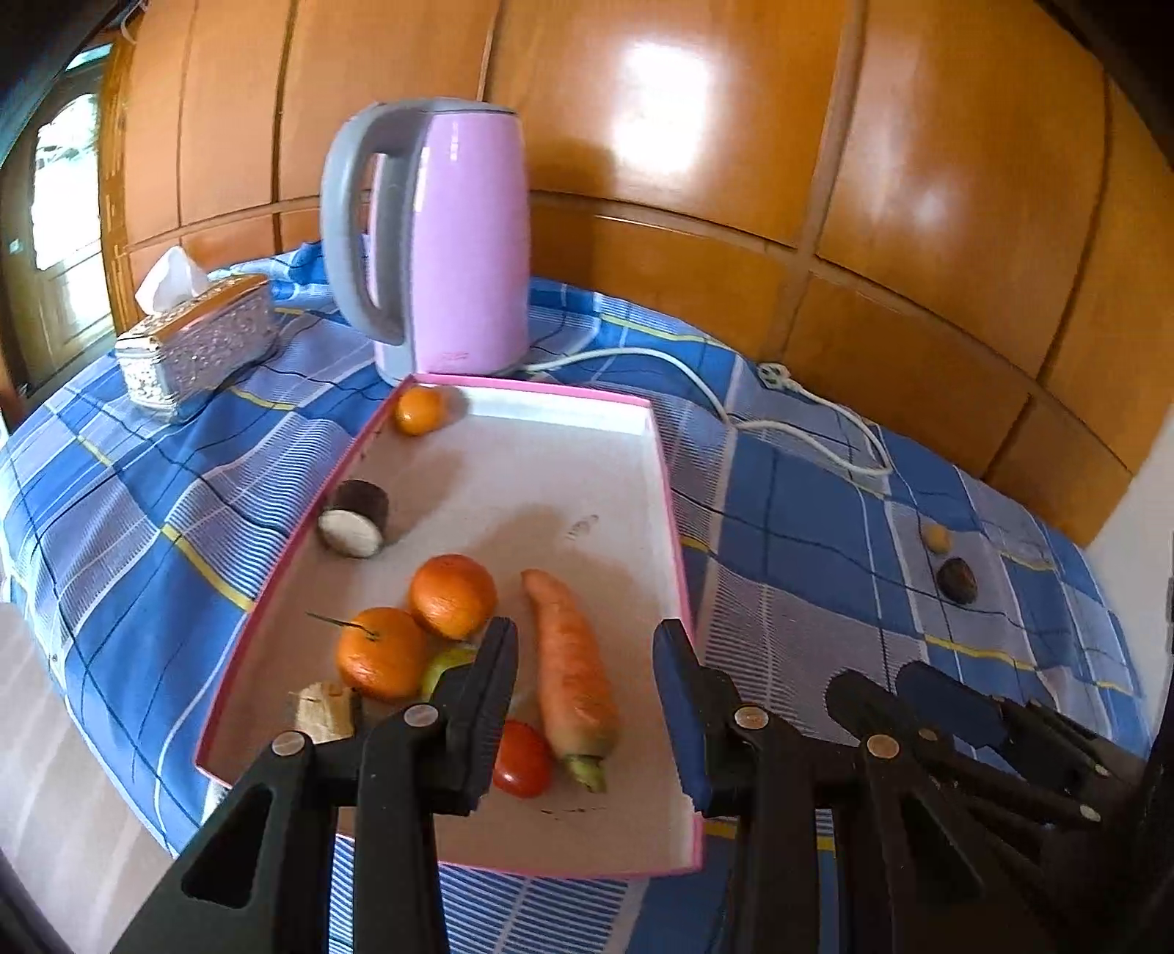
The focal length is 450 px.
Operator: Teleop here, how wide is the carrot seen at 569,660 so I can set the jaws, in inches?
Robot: About 1.0 in.
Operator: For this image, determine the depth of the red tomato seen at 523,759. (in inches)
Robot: It's 5.4 in away.
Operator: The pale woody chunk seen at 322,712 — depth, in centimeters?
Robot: Close to 12.9 cm.
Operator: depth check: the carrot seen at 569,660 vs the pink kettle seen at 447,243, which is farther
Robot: It would be the pink kettle.
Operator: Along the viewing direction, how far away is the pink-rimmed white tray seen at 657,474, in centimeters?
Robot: Around 26.6 cm.
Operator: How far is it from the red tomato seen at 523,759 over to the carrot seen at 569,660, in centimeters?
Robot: Around 4.4 cm.
